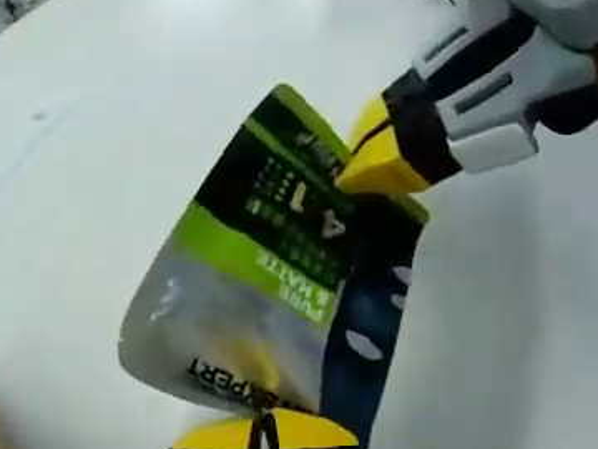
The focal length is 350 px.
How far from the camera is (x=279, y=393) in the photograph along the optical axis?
127 mm

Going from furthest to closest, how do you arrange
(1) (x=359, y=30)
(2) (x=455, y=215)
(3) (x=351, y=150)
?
(1) (x=359, y=30) → (2) (x=455, y=215) → (3) (x=351, y=150)

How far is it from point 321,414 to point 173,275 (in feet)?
0.28

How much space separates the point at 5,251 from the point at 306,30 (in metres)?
0.36

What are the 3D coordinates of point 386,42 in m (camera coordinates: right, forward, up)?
(0.099, 0.344, 0.202)

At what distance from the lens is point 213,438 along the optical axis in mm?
80

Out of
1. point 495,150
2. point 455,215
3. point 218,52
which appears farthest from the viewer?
point 218,52

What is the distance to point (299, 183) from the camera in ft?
0.55

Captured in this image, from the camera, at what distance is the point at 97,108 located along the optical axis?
272 mm

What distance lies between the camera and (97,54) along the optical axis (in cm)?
34.6

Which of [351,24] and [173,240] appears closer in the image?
[173,240]

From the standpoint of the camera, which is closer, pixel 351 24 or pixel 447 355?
pixel 447 355

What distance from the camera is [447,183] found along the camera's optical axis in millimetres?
224

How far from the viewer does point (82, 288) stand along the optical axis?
17.2 centimetres

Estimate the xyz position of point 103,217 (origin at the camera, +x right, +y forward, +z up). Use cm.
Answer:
(-12.5, 20.1, 0.7)

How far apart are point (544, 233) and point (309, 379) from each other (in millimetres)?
192

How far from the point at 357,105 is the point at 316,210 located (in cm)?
13.9

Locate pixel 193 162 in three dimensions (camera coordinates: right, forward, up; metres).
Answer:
(-0.071, 0.228, 0.043)

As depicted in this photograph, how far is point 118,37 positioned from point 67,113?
17.1cm

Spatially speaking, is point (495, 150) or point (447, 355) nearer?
point (495, 150)

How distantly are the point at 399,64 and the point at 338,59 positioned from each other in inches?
2.44

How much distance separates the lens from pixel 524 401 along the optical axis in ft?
0.46

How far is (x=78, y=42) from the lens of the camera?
1.244 feet
